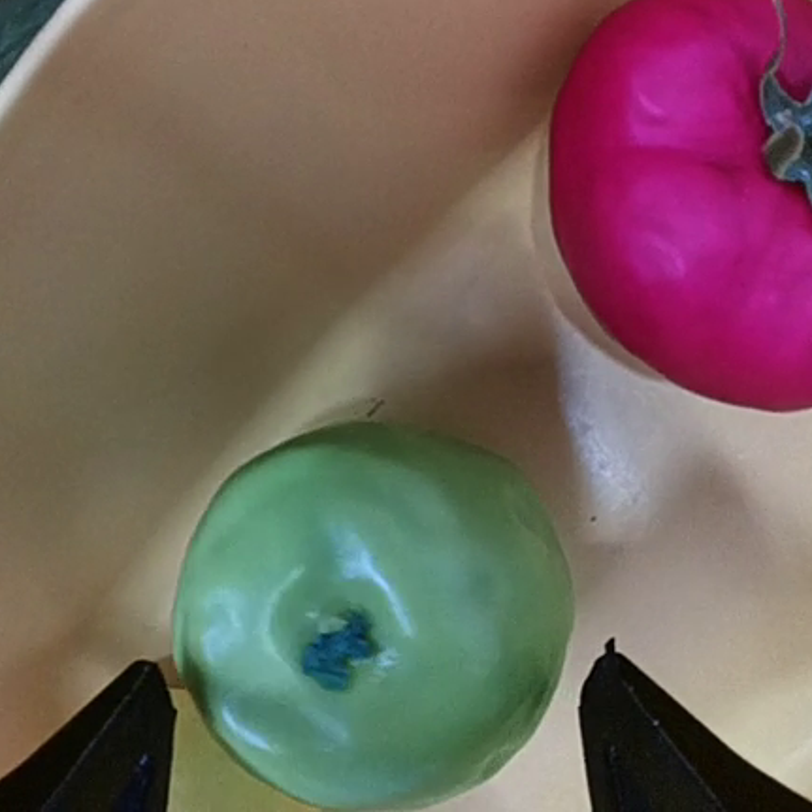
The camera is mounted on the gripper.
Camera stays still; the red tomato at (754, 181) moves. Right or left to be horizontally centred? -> left
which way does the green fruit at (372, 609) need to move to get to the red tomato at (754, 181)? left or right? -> right
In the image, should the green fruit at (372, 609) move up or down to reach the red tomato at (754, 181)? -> up
